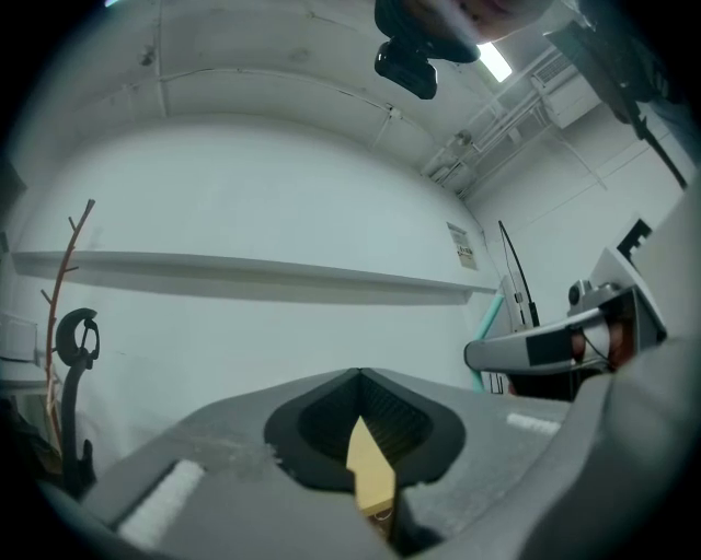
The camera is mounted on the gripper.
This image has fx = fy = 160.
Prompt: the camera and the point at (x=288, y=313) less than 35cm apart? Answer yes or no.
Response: No

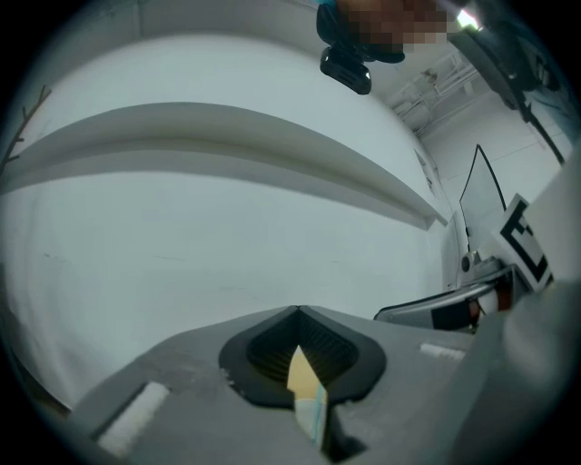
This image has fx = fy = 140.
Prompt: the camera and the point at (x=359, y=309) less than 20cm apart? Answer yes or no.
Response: No

